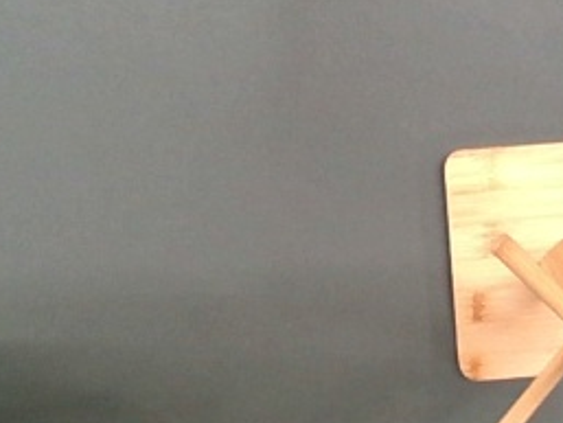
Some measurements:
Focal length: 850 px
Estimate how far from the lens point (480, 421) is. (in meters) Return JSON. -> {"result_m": 0.594}
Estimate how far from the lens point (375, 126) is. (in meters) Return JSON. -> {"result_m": 0.569}
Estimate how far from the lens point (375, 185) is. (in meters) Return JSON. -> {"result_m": 0.576}
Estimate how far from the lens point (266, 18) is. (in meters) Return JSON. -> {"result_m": 0.569}
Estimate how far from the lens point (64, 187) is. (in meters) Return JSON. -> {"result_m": 0.612}
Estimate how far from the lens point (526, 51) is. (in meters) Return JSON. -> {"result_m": 0.544}
